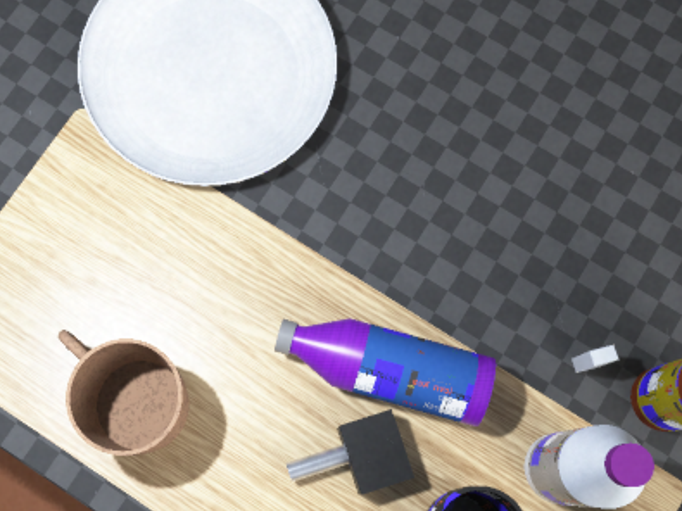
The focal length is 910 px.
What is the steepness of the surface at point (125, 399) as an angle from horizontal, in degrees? 0 deg
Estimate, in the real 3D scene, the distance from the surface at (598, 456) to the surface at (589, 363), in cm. 14 centimetres
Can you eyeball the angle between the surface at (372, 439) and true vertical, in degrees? 90 deg
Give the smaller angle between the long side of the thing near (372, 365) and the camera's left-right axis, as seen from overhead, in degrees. 15 deg
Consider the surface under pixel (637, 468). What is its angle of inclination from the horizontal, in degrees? 0 deg
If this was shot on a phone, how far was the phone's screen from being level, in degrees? 14 deg
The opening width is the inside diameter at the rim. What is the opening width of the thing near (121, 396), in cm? 9 centimetres
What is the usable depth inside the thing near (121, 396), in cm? 9 centimetres
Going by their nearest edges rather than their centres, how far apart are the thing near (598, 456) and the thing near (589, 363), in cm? 6 centimetres
